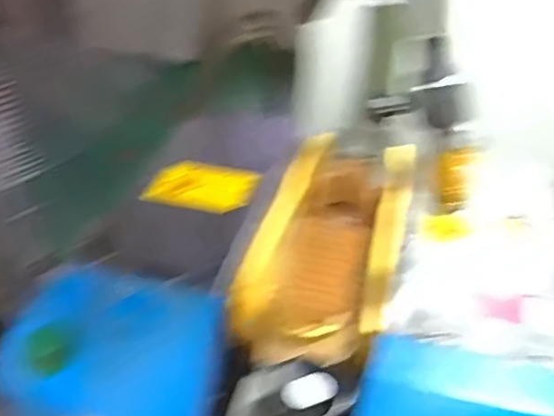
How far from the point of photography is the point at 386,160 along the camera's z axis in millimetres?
959

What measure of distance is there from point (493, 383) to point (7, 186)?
3.625 feet

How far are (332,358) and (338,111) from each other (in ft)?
1.74

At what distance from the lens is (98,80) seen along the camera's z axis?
1.38 metres

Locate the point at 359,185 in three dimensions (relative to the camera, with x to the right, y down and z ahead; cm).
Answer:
(12.6, -3.4, 92.3)

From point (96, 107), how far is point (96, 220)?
0.876 ft

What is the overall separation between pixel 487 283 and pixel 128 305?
28.59 inches

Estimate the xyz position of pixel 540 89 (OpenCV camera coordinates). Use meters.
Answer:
(0.505, -0.227, 1.167)

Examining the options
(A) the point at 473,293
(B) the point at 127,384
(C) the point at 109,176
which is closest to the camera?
(B) the point at 127,384

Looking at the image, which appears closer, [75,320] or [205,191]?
[75,320]

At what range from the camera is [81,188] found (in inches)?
56.41

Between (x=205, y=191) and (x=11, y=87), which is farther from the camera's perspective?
(x=11, y=87)

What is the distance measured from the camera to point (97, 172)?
1435 mm

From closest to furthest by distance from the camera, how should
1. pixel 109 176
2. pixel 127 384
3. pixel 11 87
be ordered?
1. pixel 127 384
2. pixel 11 87
3. pixel 109 176

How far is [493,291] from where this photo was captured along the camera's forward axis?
1.13 m

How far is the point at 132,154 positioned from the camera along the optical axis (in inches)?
56.37

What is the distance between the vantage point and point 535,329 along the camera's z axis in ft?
3.84

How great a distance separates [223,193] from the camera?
82.4cm

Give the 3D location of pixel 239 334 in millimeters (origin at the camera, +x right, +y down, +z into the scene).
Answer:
(-41, 138, 662)

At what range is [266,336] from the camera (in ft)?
2.18

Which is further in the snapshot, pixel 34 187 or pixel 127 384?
pixel 34 187

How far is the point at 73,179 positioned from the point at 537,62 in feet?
3.37

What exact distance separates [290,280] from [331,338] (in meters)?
0.18
